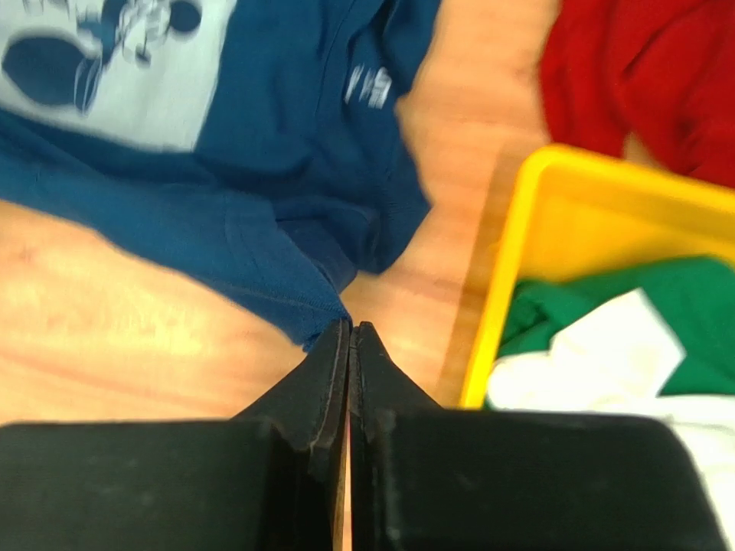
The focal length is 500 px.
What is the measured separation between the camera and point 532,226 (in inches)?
14.26

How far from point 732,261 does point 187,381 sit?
0.407 meters

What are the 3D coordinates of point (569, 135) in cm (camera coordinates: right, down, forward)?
(14.5, -10.1, 36.0)

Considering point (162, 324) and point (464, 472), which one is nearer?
point (464, 472)

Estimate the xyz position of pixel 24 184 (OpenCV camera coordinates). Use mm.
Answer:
(-231, -62, 321)

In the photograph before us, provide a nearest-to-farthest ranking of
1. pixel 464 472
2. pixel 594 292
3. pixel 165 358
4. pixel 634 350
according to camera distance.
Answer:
pixel 464 472
pixel 634 350
pixel 594 292
pixel 165 358

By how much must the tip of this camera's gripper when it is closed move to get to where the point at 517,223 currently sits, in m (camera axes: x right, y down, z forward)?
(0.097, -0.048, 0.152)

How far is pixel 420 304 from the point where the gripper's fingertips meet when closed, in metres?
0.220

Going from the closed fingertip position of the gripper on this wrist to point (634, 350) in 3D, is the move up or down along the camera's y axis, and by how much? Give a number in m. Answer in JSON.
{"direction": "down", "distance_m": 0.030}

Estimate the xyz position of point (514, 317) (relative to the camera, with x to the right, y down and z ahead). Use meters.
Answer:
(0.100, 0.029, 0.341)

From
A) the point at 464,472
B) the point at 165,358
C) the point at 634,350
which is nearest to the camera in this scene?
the point at 464,472

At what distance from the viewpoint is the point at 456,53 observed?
36.5 cm

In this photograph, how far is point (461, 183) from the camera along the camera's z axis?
36.5cm

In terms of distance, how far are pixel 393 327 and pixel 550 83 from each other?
8.26 inches

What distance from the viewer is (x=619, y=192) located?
32.4 centimetres

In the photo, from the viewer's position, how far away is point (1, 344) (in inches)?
14.15

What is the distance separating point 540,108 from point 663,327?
0.571 feet

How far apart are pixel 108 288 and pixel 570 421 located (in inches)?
15.22

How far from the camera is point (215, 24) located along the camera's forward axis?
1.152 ft

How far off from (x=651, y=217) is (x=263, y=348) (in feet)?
0.962

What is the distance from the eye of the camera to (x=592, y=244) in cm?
36.3

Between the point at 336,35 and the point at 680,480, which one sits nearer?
the point at 680,480

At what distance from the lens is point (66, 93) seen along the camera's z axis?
1.154 feet

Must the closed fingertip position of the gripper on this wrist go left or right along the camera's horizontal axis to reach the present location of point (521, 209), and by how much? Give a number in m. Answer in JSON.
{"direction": "right", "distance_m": 0.100}

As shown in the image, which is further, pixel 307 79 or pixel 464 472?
pixel 307 79

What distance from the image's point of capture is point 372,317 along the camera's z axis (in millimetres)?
364

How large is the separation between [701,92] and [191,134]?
355 mm
